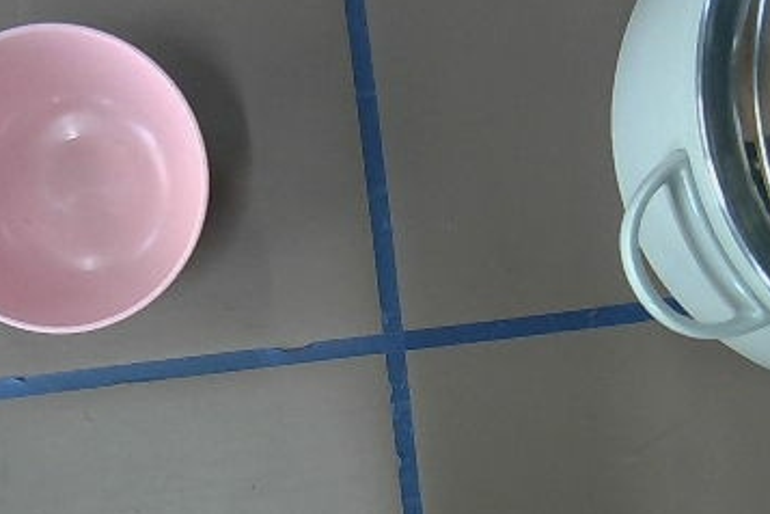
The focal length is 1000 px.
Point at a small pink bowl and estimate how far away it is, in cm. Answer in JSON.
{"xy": [59, 171], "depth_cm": 48.5}
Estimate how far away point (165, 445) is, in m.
0.51
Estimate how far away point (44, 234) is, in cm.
48.8
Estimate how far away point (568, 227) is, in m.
0.49
